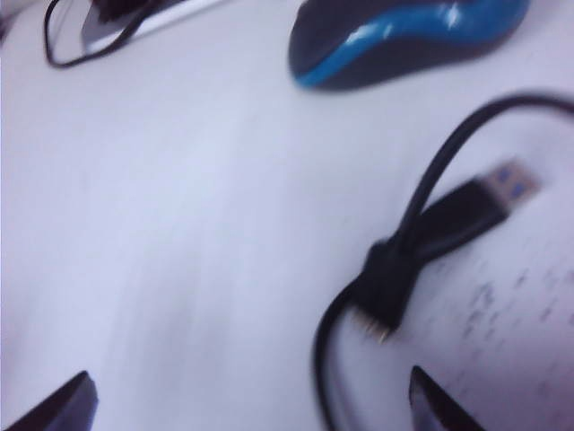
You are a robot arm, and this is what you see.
Range to the white table seen at (179, 224)?
198 millimeters.
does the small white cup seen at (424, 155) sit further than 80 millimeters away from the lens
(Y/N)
No small white cup visible.
Locate the blue-and-black mouse and estimate the distance from the camera (millimeters).
(403, 37), 147 millimeters
Using depth, how far is the spot at (380, 398) from the spot at (45, 340)?
179 millimeters.
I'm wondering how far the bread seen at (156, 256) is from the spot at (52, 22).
Bread not found.
